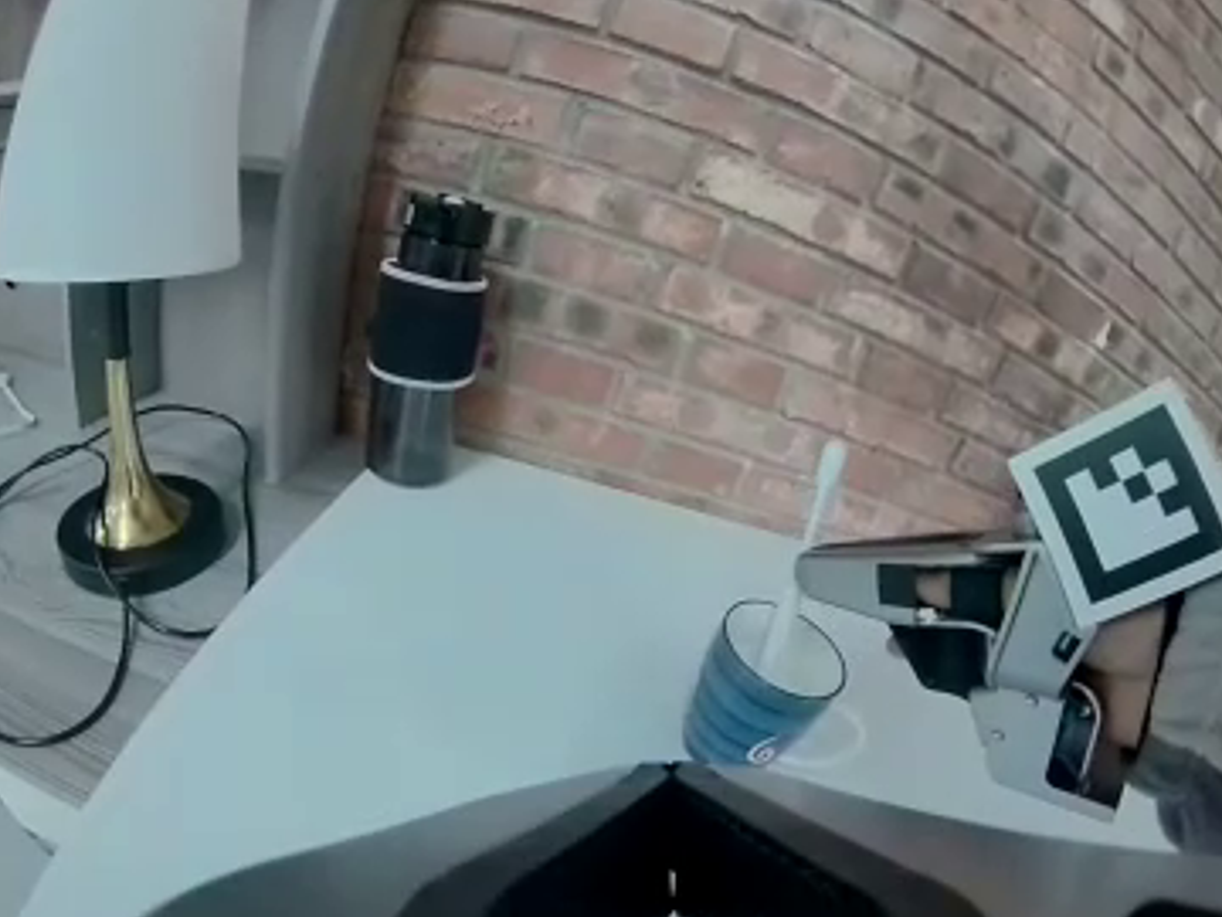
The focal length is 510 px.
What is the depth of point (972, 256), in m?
0.464
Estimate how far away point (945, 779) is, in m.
0.364
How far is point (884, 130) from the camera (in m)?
0.400
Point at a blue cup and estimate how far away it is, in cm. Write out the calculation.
Location: (745, 721)
Edge pixels: (703, 665), (813, 720)
Size in the image = sqrt((813 - 703)^2 + (720 - 665)^2) = 123 px
Physical size: about 6.3 cm
Depth = focal length * physical size / size in the image = 510 * 6.3 / 123 = 26.1 cm
